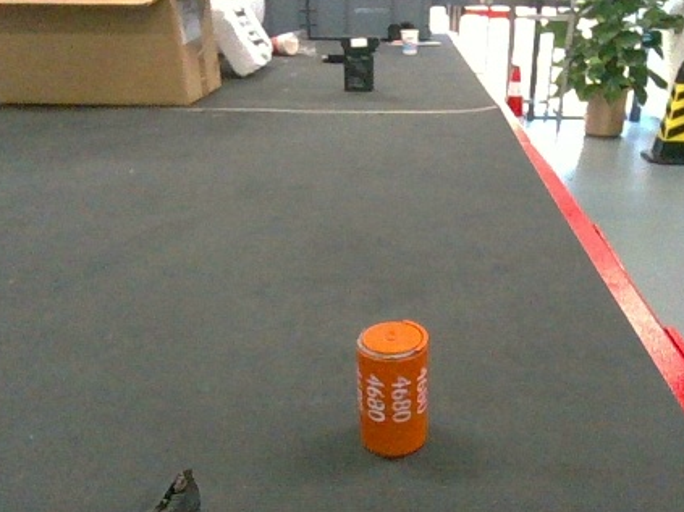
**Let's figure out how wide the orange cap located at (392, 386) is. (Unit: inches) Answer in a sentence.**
The estimated width of the orange cap located at (392, 386) is 1.7 in.

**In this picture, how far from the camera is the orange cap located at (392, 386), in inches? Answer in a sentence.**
Measured from the camera, the orange cap located at (392, 386) is 15.5 in away.

